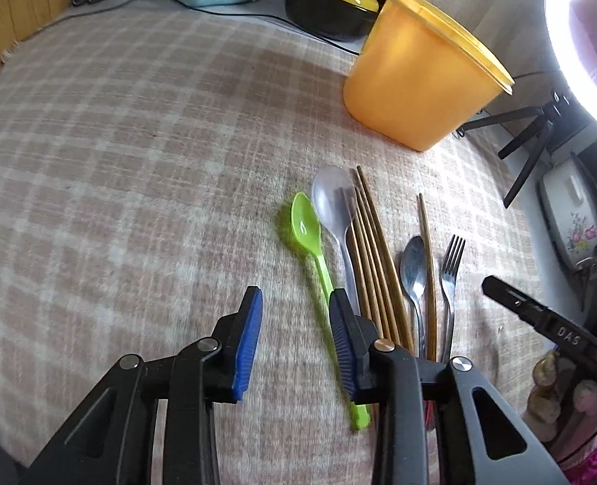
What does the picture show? A black gripper is over a checked cloth with spoons, a fork, wooden chopsticks and a plastic container on it.
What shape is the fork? long and thin, with tines
If I'm looking through this camera, how far away is the metal spoon at <414, 270> (cm)? Roughly 20.2 centimetres.
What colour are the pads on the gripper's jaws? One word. Blue
